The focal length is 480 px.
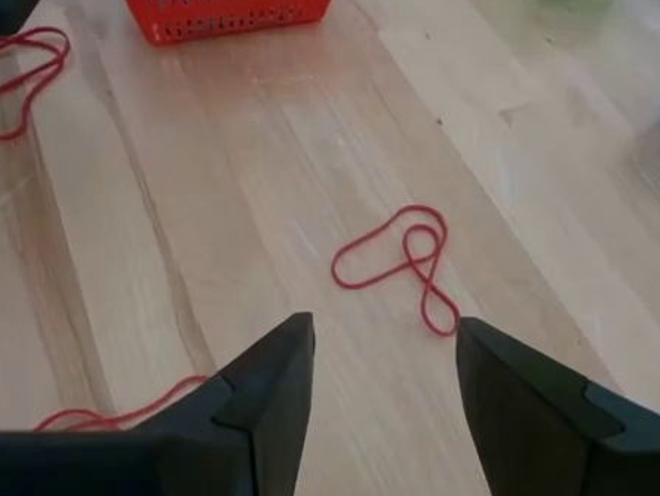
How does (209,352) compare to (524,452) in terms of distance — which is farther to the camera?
(209,352)

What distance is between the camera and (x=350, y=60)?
0.338 m

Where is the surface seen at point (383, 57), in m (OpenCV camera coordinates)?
(0.039, -0.136, 0.343)

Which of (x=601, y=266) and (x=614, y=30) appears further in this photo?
(x=614, y=30)

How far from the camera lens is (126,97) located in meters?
0.300

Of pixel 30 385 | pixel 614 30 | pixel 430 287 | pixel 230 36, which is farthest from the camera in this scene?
pixel 614 30

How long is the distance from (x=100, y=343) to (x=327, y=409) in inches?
4.42

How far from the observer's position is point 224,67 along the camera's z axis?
0.321 metres

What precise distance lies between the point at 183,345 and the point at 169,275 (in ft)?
0.125

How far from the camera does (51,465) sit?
0.035 meters

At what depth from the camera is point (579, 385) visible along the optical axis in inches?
2.82

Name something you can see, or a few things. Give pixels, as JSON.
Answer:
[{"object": "looped red band", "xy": [404, 263]}]

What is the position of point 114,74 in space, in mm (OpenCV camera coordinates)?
(-136, -109, 308)

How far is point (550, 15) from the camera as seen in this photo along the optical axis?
389 millimetres

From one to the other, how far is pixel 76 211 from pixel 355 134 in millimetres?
167

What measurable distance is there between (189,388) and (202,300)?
1.72 inches

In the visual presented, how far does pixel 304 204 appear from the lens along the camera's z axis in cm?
27.9

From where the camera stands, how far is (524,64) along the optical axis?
358 millimetres
